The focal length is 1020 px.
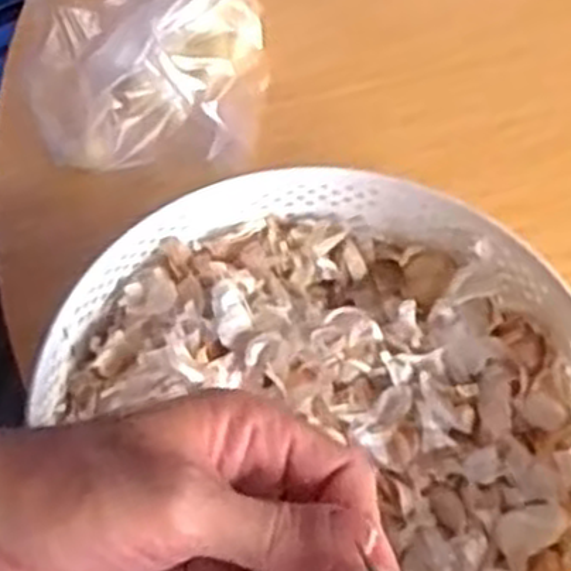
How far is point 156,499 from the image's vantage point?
291 mm

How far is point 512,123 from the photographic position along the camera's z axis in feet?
1.87

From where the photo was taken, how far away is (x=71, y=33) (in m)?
0.56

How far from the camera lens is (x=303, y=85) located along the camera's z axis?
578 millimetres

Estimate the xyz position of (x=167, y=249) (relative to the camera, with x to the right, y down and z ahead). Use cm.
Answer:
(-5.6, -1.7, 48.0)

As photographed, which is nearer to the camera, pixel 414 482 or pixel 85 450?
pixel 85 450

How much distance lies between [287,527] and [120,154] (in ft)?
0.90

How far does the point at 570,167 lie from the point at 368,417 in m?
0.20

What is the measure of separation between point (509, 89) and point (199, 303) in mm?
230

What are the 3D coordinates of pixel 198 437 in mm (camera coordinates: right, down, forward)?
(-27, 47, 314)

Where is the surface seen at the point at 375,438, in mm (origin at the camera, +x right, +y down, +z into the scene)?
(37, 65, 446)

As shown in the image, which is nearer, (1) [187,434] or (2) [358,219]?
(1) [187,434]

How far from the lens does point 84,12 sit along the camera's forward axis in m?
0.56

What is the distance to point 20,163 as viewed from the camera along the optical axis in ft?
1.77

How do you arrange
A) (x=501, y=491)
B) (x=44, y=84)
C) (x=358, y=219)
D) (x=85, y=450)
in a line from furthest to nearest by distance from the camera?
(x=44, y=84) → (x=358, y=219) → (x=501, y=491) → (x=85, y=450)

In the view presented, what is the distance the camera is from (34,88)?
0.56m

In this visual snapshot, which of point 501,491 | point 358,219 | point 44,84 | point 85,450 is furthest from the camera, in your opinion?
point 44,84

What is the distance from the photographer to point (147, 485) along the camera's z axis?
11.54 inches

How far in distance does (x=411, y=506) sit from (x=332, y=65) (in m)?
0.27

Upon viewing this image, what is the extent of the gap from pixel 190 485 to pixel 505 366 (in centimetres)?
20.4

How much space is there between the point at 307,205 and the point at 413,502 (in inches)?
5.80

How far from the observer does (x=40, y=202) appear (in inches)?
20.94

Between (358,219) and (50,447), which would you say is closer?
(50,447)
